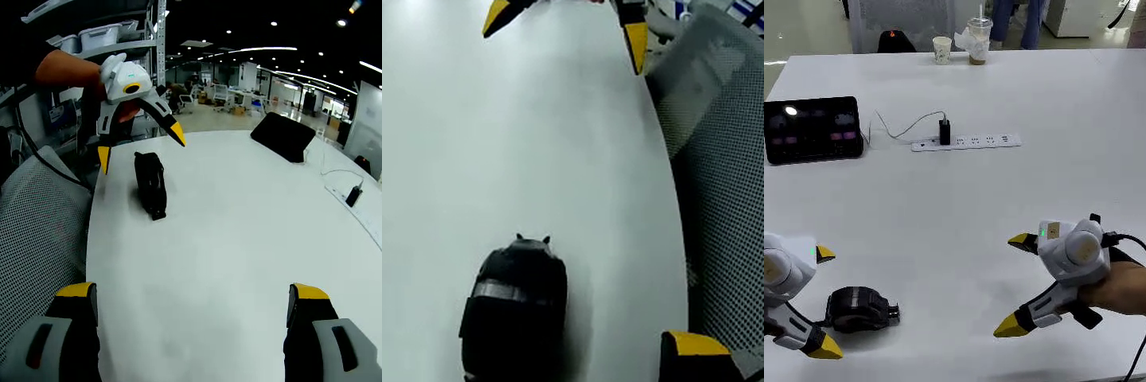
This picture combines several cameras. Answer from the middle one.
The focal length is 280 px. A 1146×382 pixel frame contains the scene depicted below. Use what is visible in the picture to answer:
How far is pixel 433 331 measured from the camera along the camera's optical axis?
0.554ft

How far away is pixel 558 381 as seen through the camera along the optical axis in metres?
0.164

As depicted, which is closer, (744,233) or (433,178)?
(744,233)

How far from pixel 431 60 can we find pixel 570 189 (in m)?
0.344

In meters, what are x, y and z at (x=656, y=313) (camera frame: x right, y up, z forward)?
(0.071, -0.096, 0.203)

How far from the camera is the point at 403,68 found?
1.228 feet

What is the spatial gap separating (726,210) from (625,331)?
14.4 cm

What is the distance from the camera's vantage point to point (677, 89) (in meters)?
0.359

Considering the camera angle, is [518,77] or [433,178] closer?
[433,178]

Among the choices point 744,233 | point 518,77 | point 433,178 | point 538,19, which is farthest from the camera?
point 538,19

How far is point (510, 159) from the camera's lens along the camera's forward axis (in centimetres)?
27.3

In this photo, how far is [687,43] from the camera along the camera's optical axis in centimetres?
31.7

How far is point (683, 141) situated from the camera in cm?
32.9

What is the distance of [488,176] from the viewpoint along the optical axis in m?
0.257

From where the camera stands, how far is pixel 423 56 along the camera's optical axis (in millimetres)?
401

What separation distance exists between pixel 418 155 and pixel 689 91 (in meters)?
0.345

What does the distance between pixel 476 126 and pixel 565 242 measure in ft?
0.555

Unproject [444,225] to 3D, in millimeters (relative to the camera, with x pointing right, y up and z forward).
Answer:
(-110, -29, 221)

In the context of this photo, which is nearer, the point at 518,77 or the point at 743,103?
the point at 743,103

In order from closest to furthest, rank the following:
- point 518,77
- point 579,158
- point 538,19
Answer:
point 579,158, point 518,77, point 538,19

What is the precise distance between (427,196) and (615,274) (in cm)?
18.2

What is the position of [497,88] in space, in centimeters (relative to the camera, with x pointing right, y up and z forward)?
(-9.5, 13.9, 34.5)

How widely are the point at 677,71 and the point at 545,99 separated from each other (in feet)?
0.630
